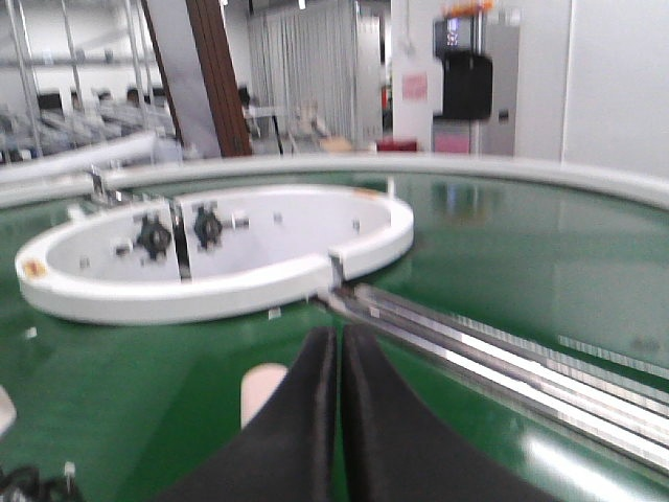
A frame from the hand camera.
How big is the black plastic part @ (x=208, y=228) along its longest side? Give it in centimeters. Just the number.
8.6
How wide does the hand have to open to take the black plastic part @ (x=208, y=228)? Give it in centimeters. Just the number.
5.7
